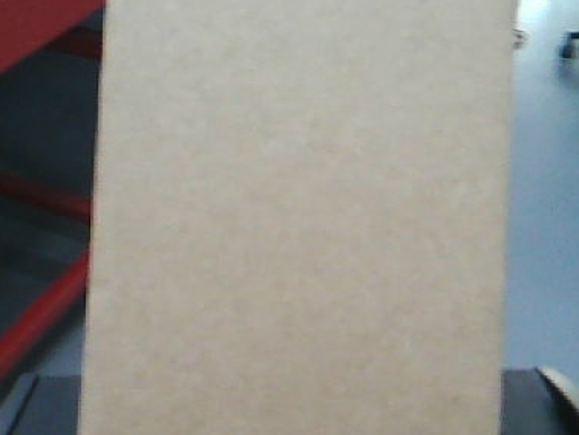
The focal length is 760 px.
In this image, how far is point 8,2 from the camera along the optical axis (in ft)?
3.007

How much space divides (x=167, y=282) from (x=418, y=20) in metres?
0.045

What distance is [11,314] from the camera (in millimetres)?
1643

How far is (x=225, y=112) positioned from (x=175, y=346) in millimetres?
30

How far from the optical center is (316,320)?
0.307 ft

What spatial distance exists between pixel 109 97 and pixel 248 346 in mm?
35

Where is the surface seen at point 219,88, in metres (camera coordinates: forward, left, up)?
(0.094, 0.009, 0.016)

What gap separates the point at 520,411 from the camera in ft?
0.366

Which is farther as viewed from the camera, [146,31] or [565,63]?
[565,63]

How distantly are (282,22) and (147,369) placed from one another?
0.151 feet

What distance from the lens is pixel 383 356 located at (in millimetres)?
94

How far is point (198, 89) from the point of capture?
9.4 cm

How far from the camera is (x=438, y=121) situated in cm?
9.4

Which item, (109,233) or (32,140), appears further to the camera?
(32,140)

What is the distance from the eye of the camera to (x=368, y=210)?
9.4cm

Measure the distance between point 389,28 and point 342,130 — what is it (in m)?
0.014

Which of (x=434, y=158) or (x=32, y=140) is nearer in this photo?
(x=434, y=158)

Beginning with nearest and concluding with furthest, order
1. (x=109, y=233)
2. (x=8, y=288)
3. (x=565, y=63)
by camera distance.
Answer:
1. (x=109, y=233)
2. (x=8, y=288)
3. (x=565, y=63)

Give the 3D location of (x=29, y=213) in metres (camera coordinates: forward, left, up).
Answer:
(1.927, 0.660, 0.010)

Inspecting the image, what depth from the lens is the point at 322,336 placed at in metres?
0.094

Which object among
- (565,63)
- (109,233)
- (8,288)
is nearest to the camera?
(109,233)

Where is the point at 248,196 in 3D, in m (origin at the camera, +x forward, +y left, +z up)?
(0.094, 0.005, 0.003)
